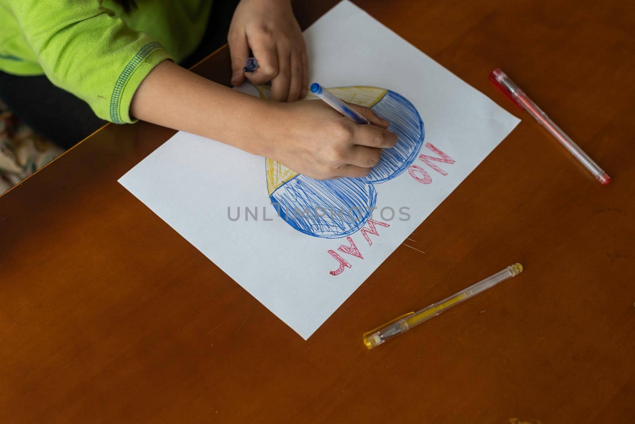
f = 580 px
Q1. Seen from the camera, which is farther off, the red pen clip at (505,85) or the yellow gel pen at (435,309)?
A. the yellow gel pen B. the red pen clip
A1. B

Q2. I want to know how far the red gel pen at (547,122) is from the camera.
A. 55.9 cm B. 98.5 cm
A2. A

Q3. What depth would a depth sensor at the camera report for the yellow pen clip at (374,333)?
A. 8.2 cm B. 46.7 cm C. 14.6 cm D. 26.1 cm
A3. B

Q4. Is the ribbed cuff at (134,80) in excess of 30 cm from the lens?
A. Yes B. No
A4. A

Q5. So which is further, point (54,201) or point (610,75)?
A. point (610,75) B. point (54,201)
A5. A

